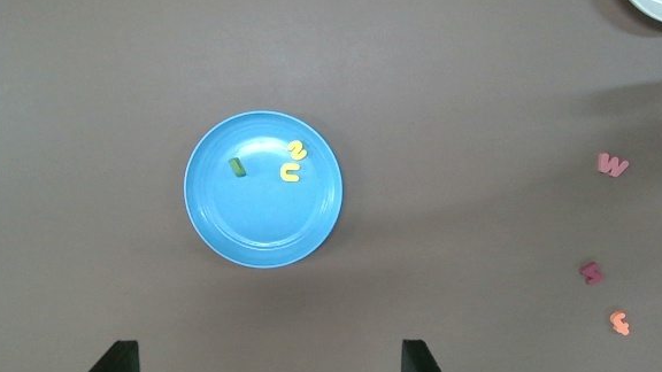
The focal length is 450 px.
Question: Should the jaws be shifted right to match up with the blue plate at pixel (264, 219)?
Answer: nope

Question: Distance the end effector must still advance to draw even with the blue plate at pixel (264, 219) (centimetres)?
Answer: It's 40.9 centimetres.

